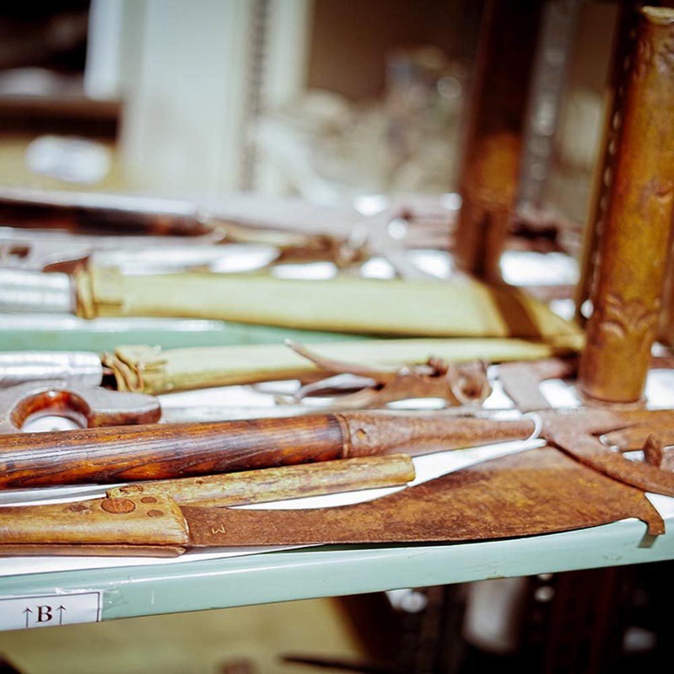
Is the rusty metal blade at column 444, row 508 less than 40 cm out from the lens?
(a) No (b) Yes
=> a
what depth is the spot at column 360, row 524 at
(a) 86.4 cm (b) 37.0 cm (c) 56.6 cm
=> a
How far back from the lens is the spot at column 133, row 437?
(a) 88.5 cm (b) 22.6 cm (c) 35.6 cm (d) 56.1 cm
=> a
Give the depth of the spot at column 67, row 491 relative to the camera.
(a) 86.9 cm (b) 154.7 cm
=> a
